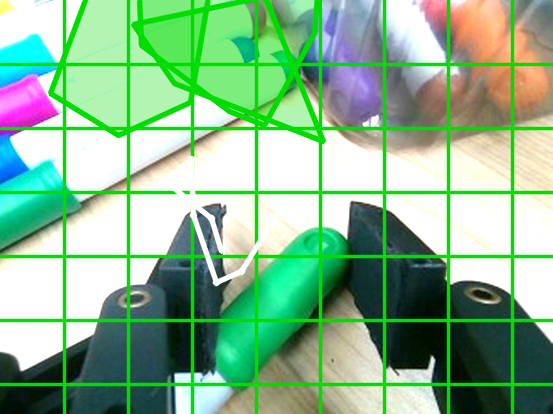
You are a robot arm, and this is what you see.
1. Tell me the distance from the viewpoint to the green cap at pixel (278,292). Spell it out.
Nine centimetres.
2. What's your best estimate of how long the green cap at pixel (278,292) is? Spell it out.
Four centimetres.
